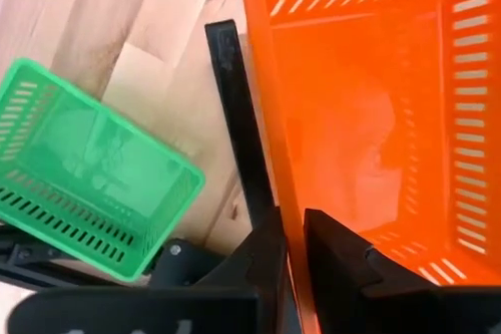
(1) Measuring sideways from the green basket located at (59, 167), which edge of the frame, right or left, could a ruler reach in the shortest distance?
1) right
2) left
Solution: 2
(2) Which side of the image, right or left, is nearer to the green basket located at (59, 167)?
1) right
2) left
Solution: 2
